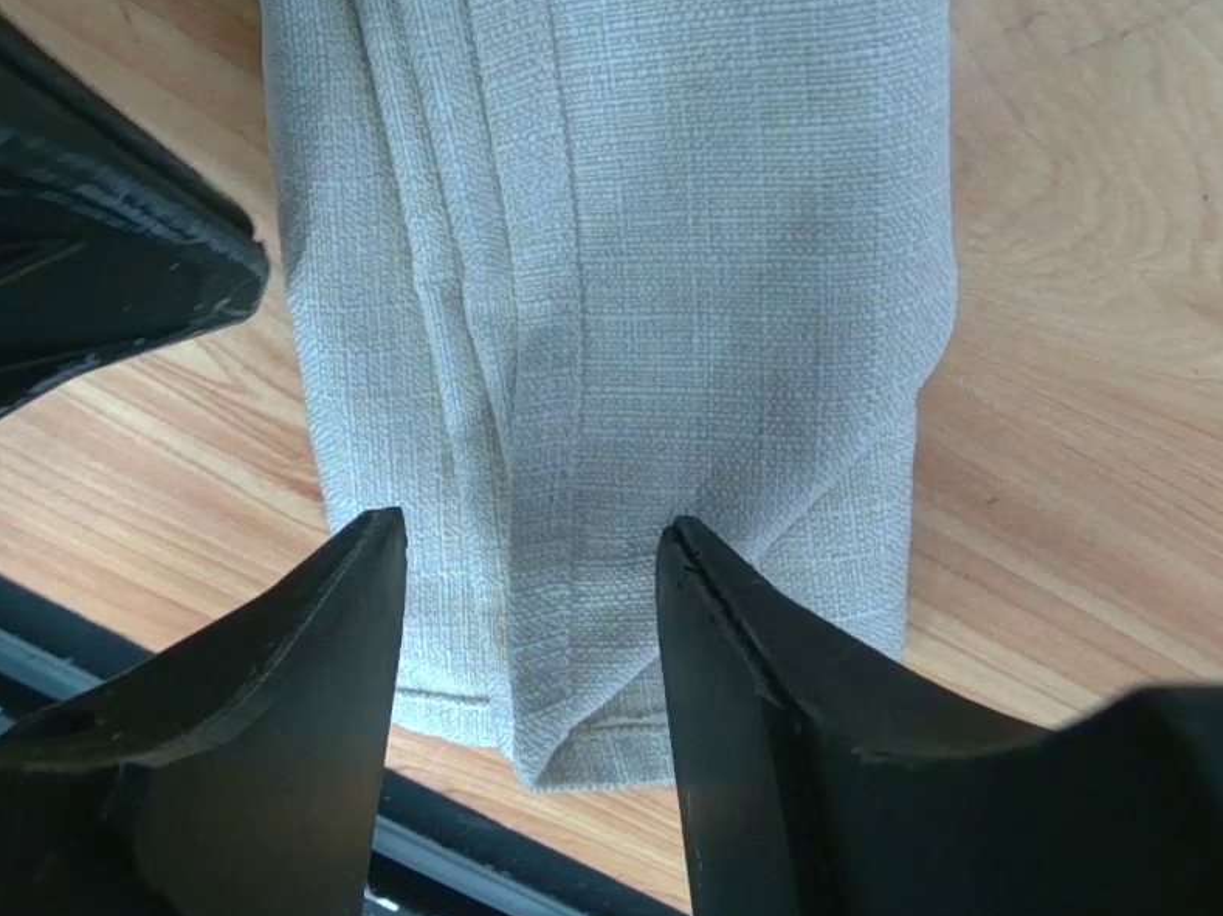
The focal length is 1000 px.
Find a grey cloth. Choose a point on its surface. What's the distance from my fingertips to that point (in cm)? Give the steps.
Where the fingertips would meet: at (523, 536), depth ≈ 14.9 cm
Grey cloth: at (606, 58), depth ≈ 14.0 cm
Forward = object depth − fingertip depth = 14.0 − 14.9 = -0.9 cm
Right of the fingertips ≈ 1.2 cm
Down from the fingertips ≈ -6.8 cm
Distance = √(forward² + right² + down²) = √((-0.9)² + 1.2² + (-6.8)²) = 7.0 cm
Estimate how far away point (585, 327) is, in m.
0.15
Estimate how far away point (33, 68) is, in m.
0.10
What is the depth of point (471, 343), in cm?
15.8
